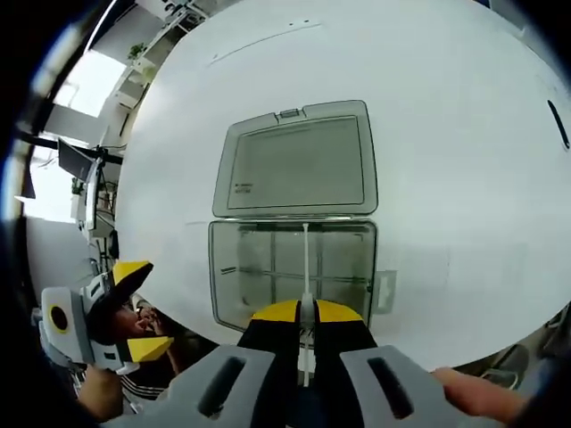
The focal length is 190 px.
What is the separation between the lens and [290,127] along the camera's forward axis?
19.2 cm

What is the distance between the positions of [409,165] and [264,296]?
8.60 inches

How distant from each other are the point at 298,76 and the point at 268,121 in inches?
4.04

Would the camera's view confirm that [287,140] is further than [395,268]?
Yes

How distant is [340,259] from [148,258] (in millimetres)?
398

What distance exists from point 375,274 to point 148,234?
42.8 cm

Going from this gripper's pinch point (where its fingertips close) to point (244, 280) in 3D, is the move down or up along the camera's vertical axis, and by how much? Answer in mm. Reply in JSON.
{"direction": "down", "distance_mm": 24}

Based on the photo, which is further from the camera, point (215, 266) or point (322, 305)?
point (215, 266)

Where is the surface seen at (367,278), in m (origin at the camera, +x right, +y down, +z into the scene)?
(0.067, 0.061, 0.172)

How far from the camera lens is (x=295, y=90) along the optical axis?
0.214 m

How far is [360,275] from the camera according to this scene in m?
0.174

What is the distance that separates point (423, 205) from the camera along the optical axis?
6.22 inches

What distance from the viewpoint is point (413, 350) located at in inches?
5.66

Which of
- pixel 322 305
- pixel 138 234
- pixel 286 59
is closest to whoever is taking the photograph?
pixel 322 305

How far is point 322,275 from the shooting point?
18.7 centimetres

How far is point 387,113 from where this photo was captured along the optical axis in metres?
0.174

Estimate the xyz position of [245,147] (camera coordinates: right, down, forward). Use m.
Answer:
(-0.064, -0.083, 0.206)

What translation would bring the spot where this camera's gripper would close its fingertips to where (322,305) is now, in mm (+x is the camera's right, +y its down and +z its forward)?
(2, -5, -30)

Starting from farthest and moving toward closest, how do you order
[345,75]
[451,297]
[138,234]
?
[138,234], [345,75], [451,297]

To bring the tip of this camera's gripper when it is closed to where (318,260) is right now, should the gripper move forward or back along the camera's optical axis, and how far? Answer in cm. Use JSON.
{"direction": "forward", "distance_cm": 6.2}

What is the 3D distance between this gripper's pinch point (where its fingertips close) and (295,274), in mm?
71

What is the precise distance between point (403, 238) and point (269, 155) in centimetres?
16.4

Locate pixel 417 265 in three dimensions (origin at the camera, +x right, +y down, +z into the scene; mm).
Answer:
(117, 48, 156)

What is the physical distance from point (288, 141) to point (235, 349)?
190 mm

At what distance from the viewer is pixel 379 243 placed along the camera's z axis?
0.171m

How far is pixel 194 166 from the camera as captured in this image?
26.7 cm

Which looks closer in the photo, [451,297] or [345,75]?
[451,297]
